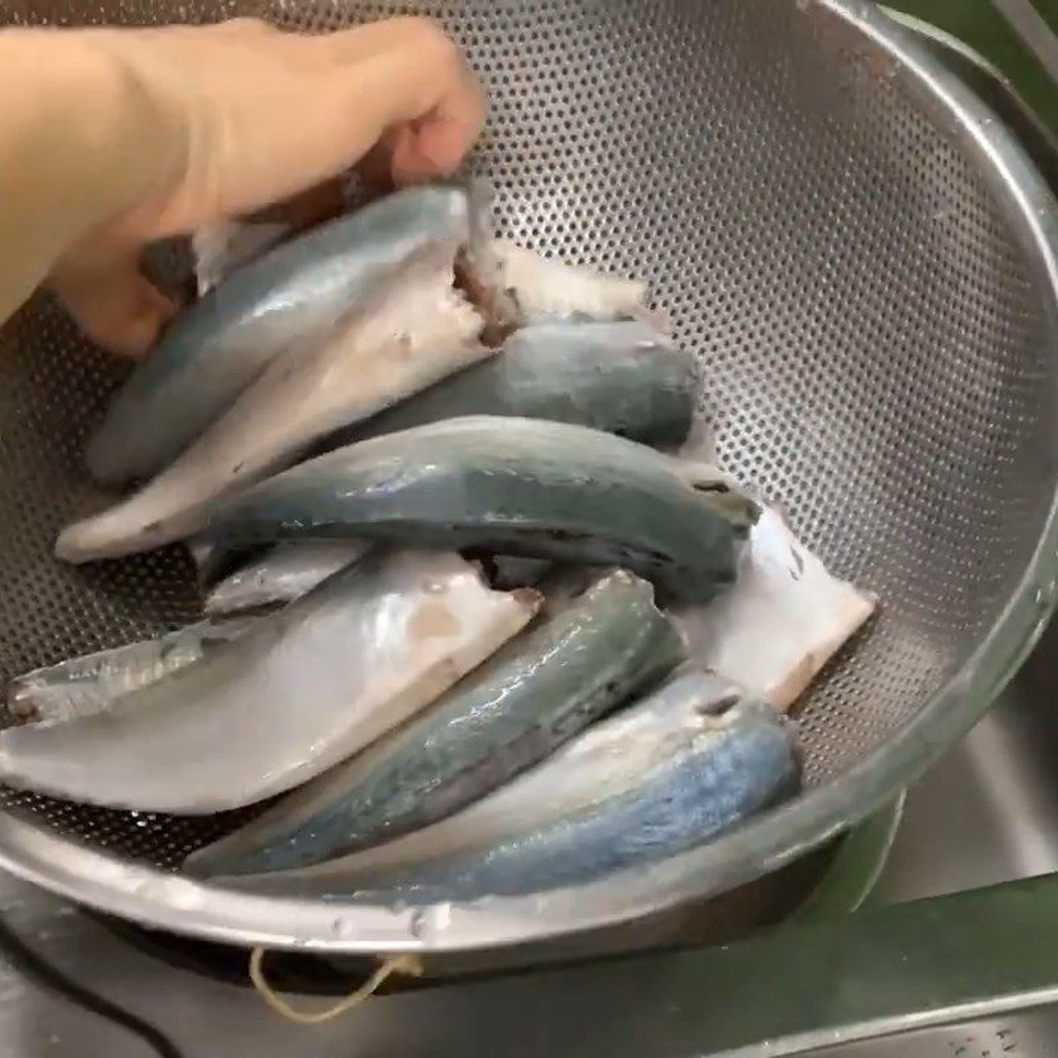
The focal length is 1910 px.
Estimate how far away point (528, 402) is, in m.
0.69
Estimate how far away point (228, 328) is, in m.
0.70
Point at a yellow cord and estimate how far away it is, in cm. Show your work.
Position in the image: (339, 1007)
Endpoints: (261, 997), (421, 975)
Size in pixels = √((421 - 261)² + (997 - 975)²) = 162 px
True size ≈ 5.2 cm
Distance = focal length · true size / size in pixels = 1910 · 5.2 / 162 = 61.3 cm
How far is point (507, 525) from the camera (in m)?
0.65
